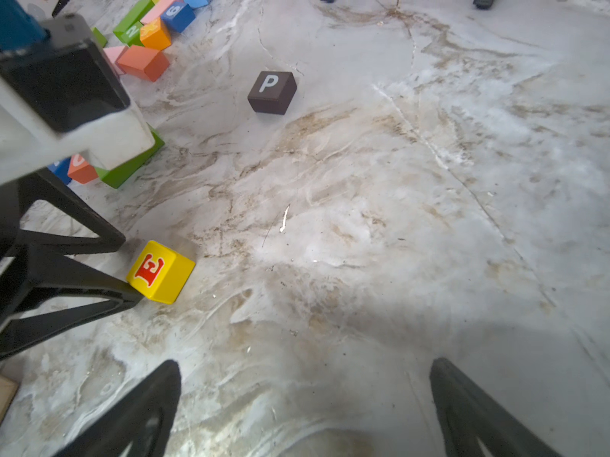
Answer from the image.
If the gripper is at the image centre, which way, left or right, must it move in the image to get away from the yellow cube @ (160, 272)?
Right

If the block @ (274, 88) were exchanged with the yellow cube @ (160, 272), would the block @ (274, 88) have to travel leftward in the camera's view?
Yes

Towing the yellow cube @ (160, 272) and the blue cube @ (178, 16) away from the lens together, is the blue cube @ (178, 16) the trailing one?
No

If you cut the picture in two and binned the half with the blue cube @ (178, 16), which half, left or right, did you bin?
Left

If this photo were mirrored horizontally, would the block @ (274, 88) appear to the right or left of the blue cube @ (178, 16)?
Left

